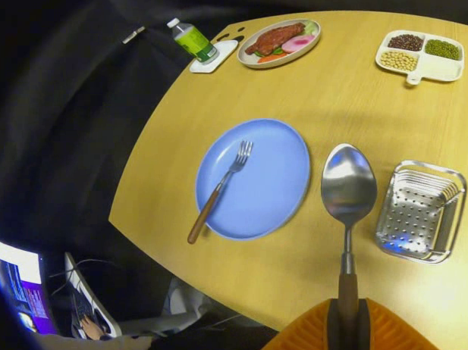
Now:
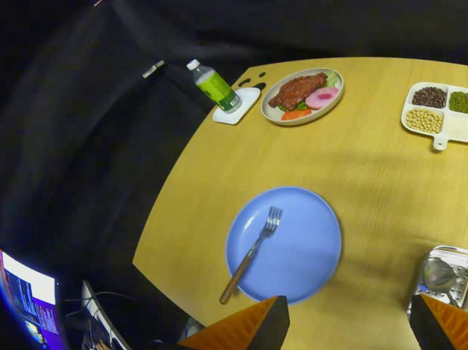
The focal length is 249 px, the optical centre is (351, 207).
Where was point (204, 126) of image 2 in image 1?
[181, 78]
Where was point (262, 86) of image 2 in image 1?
[240, 38]
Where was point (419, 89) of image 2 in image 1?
[395, 35]
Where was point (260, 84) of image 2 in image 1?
[238, 37]
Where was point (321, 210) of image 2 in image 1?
[290, 138]
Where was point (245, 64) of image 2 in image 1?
[225, 22]
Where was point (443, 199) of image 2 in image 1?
[415, 130]
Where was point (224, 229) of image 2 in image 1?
[195, 169]
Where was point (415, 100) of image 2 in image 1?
[391, 44]
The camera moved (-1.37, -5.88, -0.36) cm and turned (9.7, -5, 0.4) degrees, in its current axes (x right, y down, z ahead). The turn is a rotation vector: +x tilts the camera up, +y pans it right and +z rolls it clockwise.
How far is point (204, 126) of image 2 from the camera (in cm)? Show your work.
In image 1: (181, 78)
Lens distortion: too large to triangulate
Depth ≈ 61.5 cm
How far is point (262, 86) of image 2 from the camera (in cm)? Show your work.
In image 1: (240, 38)
Lens distortion: too large to triangulate
Depth ≈ 61.1 cm
